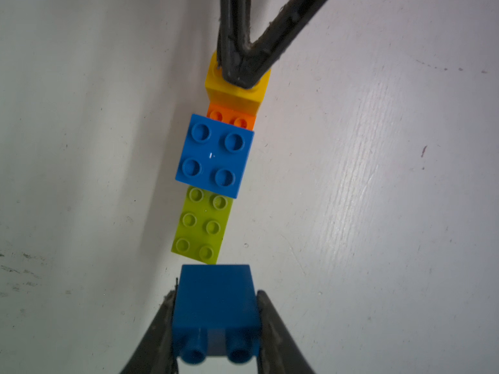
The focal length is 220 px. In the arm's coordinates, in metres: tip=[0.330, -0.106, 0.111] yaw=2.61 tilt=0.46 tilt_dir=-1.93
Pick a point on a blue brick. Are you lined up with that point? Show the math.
Blue brick: at (215, 310)
Spot straight below the gripper: (218, 301)
Error right in the picture ≈ 0.001 m
Error up in the picture ≈ 0.006 m, ignoring height (the point only appears below the landing spot because of the viewpoint)
Picture right, in the arm's axes = (cos(yaw), sin(yaw)) = (cos(2.61), sin(2.61)) = (-0.862, 0.507)
Picture up, in the arm's axes = (-sin(yaw), cos(yaw)) = (-0.507, -0.862)
Move = error right · picture right + error up · picture up = 0.001 · (-0.862, 0.507) + 0.006 · (-0.507, -0.862) = (-0.004, -0.005) m
Goal = tip + move = (0.330, -0.106) + (-0.004, -0.005) = (0.326, -0.111) m
Length of the move = √((-0.004)² + (-0.005)²) = 0.006 m
Lined up (within 0.02 m)? 0.006 < 0.02, so yes
